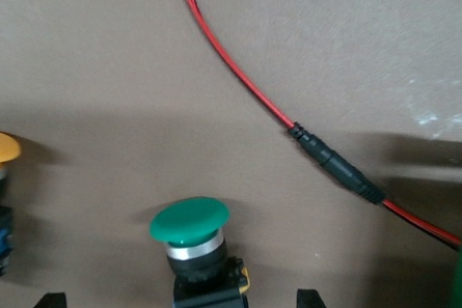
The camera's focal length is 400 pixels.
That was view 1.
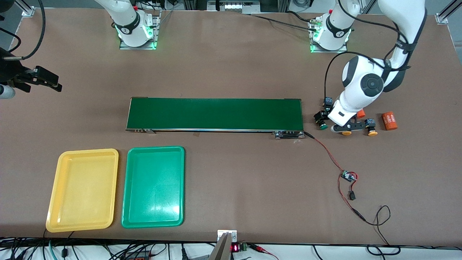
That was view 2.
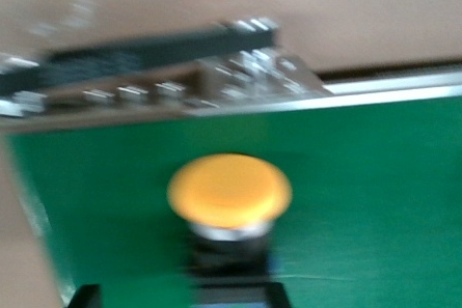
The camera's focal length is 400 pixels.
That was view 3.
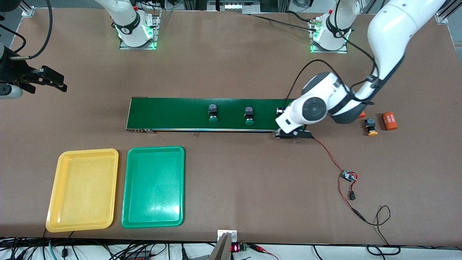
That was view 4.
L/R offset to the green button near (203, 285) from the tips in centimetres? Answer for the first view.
0.8 to the right
